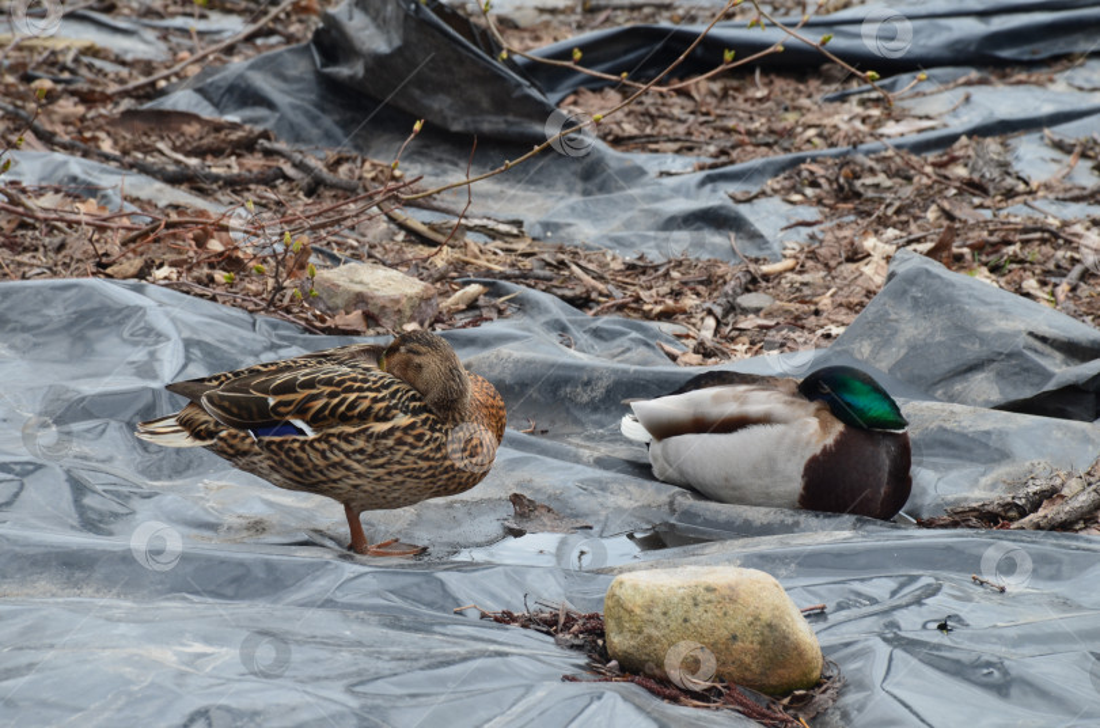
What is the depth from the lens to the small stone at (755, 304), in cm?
1198.8
